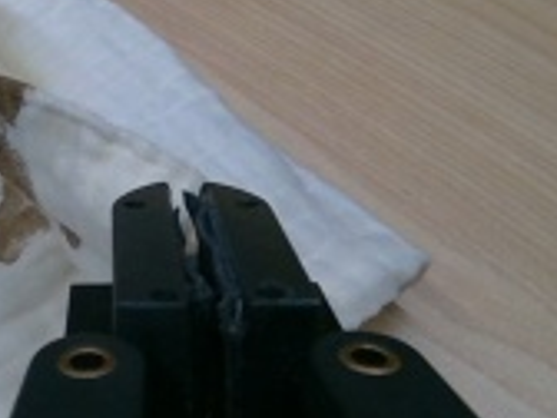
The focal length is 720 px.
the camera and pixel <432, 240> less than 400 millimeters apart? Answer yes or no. Yes.
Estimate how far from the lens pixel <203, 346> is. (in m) 0.083 meters.
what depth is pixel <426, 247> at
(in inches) 7.5 inches.
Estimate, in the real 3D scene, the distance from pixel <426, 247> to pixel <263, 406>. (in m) 0.120 meters.
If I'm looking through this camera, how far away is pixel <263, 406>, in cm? 7.7 centimeters.
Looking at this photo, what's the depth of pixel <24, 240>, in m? 0.178 meters.
